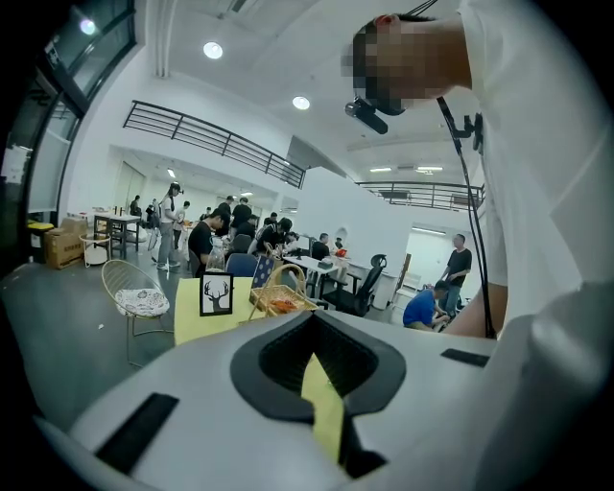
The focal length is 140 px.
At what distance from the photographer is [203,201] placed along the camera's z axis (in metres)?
6.187

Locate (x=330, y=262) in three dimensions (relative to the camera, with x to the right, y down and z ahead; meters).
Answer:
(0.311, 0.275, 2.163)

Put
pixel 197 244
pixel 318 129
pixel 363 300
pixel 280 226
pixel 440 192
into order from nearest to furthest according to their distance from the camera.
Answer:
pixel 197 244 → pixel 363 300 → pixel 280 226 → pixel 440 192 → pixel 318 129

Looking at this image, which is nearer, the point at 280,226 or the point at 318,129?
the point at 280,226

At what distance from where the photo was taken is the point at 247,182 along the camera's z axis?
405.7cm

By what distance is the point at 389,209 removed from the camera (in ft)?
10.345

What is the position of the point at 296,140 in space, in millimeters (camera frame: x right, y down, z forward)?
(-529, -4253, 5208)

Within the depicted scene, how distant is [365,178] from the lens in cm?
813.2

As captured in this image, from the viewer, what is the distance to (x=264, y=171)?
442.6 cm

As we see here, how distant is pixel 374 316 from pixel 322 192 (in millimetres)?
3760

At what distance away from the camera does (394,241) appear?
9.821 feet

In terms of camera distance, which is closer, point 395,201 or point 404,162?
point 395,201

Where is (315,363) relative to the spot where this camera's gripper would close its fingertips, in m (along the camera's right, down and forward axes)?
(0.012, 0.390, 0.337)

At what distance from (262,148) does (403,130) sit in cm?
502.7

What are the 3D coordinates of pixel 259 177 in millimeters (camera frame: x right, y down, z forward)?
(-1563, -2063, 4160)

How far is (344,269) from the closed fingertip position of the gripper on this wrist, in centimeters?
327.7

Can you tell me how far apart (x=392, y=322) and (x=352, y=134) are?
637.6 cm

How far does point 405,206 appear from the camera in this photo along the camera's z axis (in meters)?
4.285

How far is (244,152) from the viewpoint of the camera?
382.5 centimetres

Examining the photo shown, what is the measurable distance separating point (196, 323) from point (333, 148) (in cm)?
742.9

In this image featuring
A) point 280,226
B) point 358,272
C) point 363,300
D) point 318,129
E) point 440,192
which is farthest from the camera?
point 318,129

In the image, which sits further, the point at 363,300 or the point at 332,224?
the point at 332,224

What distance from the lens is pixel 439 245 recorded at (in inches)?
164.17

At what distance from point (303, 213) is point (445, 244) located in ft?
17.059

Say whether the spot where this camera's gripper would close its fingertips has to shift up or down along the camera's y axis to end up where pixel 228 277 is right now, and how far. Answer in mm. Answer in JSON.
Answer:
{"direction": "down", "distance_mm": 103}

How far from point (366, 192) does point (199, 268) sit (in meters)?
3.836

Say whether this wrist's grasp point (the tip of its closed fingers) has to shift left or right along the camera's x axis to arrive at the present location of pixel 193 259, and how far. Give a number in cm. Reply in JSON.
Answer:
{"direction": "left", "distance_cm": 123.4}
